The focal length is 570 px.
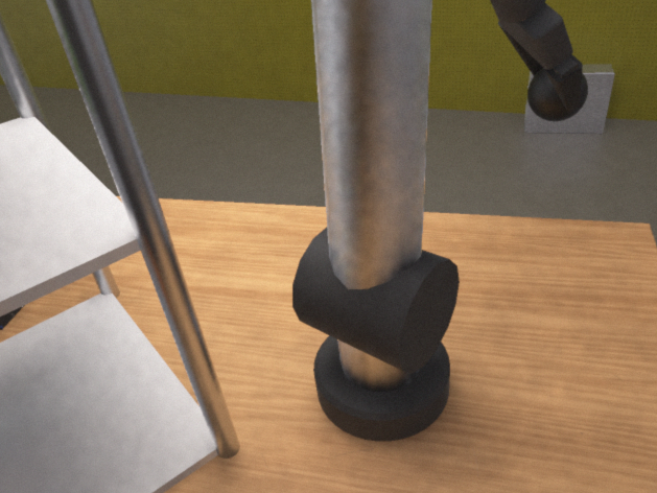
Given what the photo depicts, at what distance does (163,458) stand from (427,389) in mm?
219

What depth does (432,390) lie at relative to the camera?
0.451 metres

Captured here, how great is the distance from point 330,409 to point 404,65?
0.918ft

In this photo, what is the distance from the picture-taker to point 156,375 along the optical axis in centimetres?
53.0

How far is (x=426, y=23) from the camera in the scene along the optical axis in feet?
1.024

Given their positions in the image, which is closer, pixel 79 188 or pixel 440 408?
pixel 79 188

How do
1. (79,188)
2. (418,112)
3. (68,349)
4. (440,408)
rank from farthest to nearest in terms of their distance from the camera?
(68,349), (440,408), (79,188), (418,112)

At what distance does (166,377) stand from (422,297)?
26.9 cm

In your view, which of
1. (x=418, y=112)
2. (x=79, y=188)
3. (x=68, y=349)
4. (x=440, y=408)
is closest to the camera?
(x=418, y=112)

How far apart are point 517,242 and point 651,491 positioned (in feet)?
0.986

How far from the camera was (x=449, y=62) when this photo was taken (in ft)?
8.071

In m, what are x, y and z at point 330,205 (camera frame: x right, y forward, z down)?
(0.001, 0.376, -0.027)

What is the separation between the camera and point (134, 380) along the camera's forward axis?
1.730 feet

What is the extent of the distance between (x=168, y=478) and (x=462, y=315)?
304 mm

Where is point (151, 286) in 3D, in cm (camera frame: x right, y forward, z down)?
(-20.1, 65.0, 4.6)

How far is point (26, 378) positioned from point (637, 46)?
7.748ft

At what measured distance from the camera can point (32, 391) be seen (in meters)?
0.530

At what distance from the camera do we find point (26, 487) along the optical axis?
449 mm

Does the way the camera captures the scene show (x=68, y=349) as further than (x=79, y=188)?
Yes

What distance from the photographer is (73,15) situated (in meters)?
0.256

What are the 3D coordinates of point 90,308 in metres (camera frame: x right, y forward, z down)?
(-0.258, 0.617, 0.067)

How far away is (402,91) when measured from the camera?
0.320 meters
